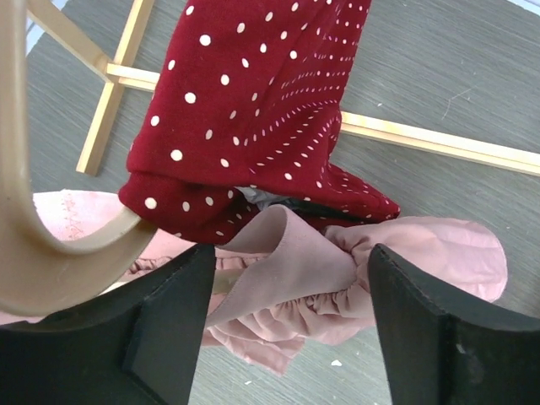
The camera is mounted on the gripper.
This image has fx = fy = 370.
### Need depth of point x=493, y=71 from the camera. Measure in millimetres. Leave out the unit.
445

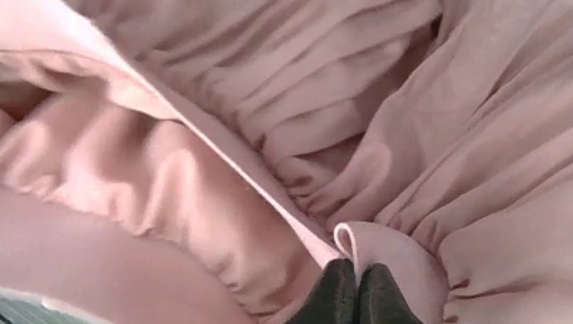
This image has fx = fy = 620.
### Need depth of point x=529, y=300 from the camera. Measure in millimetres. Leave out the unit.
218

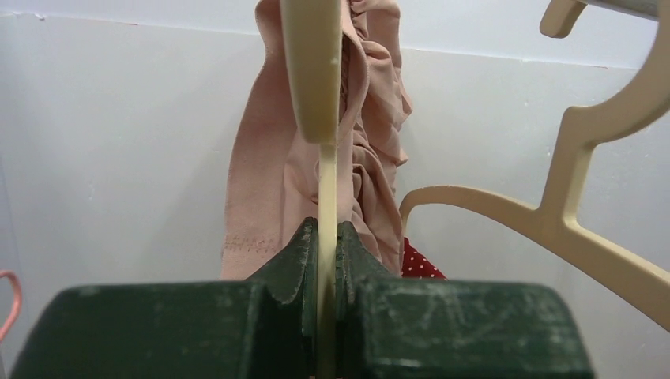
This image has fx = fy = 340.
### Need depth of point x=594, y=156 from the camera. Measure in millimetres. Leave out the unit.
489

